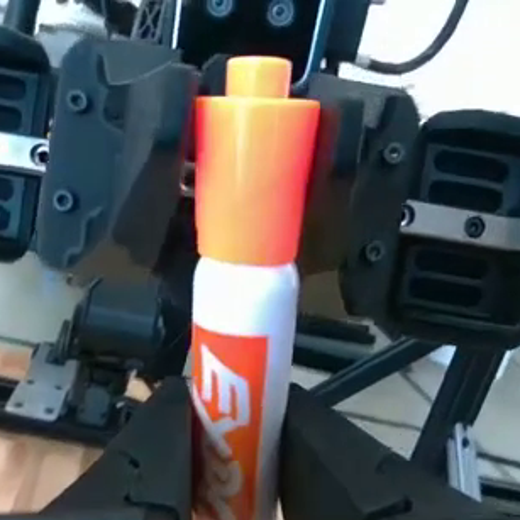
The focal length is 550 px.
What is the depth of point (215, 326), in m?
0.081
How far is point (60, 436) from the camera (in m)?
0.530
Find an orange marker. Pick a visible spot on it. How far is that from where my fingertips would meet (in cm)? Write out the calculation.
Where the fingertips would meet: at (240, 405), depth: about 11.0 cm
Orange marker: at (254, 124), depth: about 7.0 cm
Ahead = object depth - fingertip depth = 7.0 - 11.0 = -4.0 cm
Right of the fingertips: about -0.2 cm
Down from the fingertips: about -4.3 cm
Total distance = sqrt(ahead^2 + right^2 + down^2) = sqrt((-4.0)^2 + (-0.2)^2 + (-4.3)^2) = 5.9 cm
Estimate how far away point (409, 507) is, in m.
0.061
